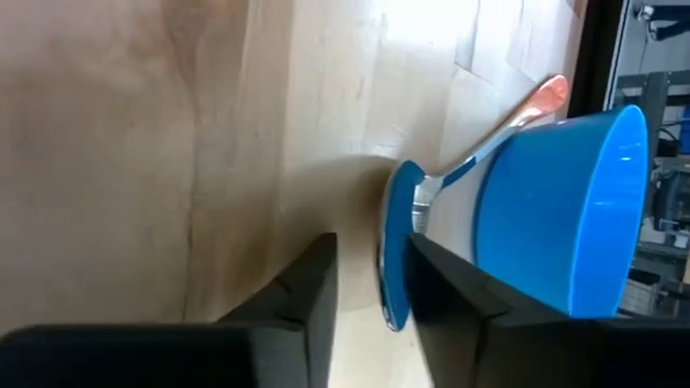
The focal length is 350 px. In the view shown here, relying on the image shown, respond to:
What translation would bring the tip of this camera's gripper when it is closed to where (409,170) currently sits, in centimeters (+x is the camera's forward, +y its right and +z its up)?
(1.0, 1.2, 2.5)

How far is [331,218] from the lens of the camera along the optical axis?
4.69 inches

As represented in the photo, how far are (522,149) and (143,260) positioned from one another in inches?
6.19

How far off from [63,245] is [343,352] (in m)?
0.097

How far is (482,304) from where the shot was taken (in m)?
0.062

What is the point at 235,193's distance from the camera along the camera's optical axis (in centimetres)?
9.5

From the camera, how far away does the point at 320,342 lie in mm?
72

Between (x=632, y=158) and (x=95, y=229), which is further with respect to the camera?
(x=632, y=158)

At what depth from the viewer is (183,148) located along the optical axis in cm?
8.5

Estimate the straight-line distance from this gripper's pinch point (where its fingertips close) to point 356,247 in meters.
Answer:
0.020

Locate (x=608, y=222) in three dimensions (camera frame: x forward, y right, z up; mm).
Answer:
(207, 159, -19)

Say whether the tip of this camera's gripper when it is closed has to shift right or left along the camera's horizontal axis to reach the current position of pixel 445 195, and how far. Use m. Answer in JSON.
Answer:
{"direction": "right", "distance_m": 0.035}

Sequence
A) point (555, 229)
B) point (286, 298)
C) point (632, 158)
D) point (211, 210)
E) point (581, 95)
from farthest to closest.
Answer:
point (581, 95) → point (632, 158) → point (555, 229) → point (211, 210) → point (286, 298)

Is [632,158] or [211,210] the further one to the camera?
[632,158]

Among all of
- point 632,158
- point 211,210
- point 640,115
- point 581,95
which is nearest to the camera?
point 211,210

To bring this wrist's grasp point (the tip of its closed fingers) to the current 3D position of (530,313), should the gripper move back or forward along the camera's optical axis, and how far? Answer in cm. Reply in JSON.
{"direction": "back", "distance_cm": 5.1}

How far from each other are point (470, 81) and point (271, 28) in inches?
4.12

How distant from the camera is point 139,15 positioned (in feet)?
0.245

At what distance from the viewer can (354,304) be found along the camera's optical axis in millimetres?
131

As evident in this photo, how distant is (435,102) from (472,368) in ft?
0.367

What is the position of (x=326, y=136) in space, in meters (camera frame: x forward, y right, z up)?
(0.113, -0.006, 0.018)

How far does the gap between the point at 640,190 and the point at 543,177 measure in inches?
3.83

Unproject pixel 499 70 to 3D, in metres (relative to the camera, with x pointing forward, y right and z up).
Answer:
(0.178, 0.080, 0.062)

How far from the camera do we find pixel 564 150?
0.144m

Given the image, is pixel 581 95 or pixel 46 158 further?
pixel 581 95

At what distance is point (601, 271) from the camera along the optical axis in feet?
0.664

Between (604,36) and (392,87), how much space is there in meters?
0.182
